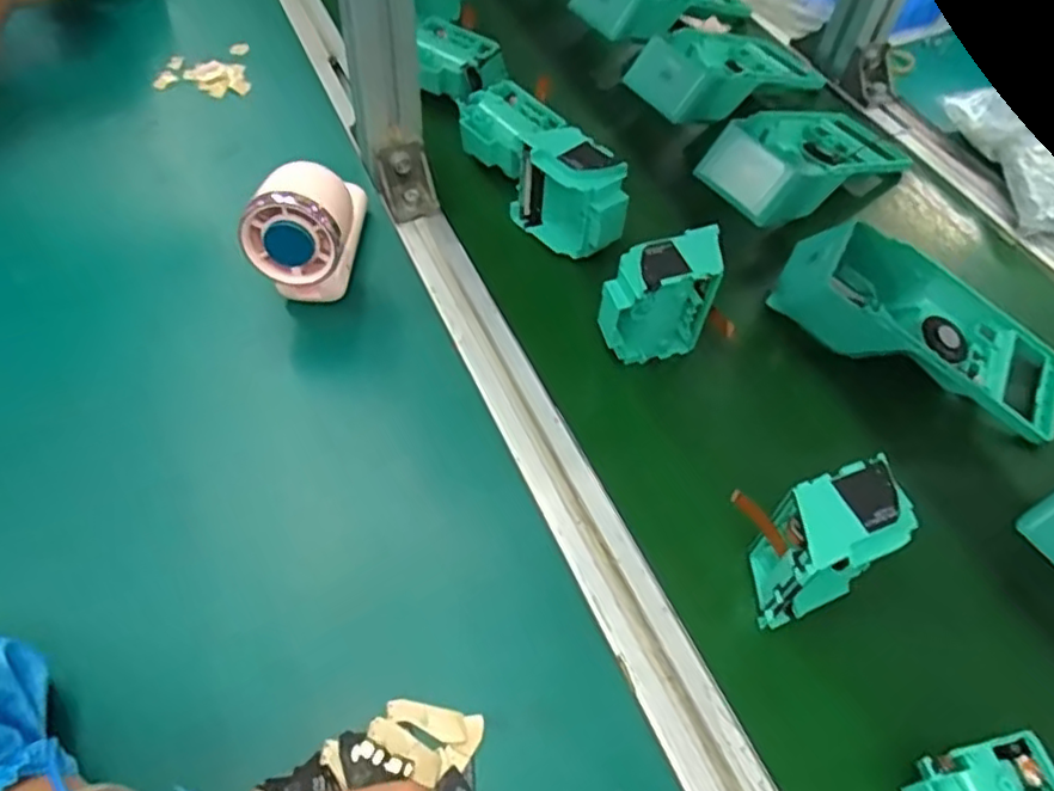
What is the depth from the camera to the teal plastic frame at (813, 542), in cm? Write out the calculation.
Edge pixels: (748, 561), (916, 517)
Actual size across the line of sight ≈ 8.7 cm
Apparent size = sqrt((916 - 748)^2 + (561 - 517)^2) = 174 px
Focal length ≈ 730 px
Depth = focal length * actual size / apparent size = 730 * 8.7 / 174 = 36.5 cm
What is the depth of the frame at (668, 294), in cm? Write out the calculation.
Edge pixels: (660, 238), (660, 360)
Actual size across the line of sight ≈ 7.7 cm
Apparent size = 360 - 238 = 122 px
Depth = focal length * actual size / apparent size = 730 * 7.7 / 122 = 46.1 cm
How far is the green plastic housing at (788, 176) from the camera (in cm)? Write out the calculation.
Edge pixels: (693, 173), (911, 162)
Actual size across the line of sight ≈ 17.4 cm
Apparent size = sqrt((911 - 693)^2 + (173 - 162)^2) = 218 px
Depth = focal length * actual size / apparent size = 730 * 17.4 / 218 = 58.3 cm
